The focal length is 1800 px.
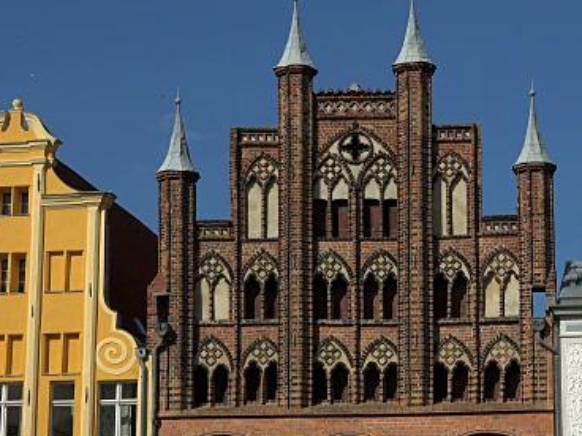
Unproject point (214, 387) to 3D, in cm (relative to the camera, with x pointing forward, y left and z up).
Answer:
(4811, 205, -454)

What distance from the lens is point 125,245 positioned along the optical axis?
53.2 metres

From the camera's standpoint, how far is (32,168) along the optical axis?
50.7m

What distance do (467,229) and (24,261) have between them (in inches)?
484

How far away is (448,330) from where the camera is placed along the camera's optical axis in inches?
1871

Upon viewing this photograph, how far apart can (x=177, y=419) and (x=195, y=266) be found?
417 centimetres

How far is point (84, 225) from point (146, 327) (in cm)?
341

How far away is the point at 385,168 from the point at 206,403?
801 cm

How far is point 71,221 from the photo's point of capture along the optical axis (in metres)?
49.9

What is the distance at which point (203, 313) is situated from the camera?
159 feet

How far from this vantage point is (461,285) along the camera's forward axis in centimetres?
4806

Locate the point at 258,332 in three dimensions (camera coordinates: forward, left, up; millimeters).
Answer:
(48243, 868, -3071)

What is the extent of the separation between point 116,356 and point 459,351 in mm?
9244

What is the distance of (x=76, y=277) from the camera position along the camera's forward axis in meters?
49.5

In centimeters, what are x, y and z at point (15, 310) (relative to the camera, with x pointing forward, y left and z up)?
(4956, 755, -253)

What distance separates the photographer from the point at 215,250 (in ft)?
160

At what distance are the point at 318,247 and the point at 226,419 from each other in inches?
207

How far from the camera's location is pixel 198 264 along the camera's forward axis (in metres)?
48.8
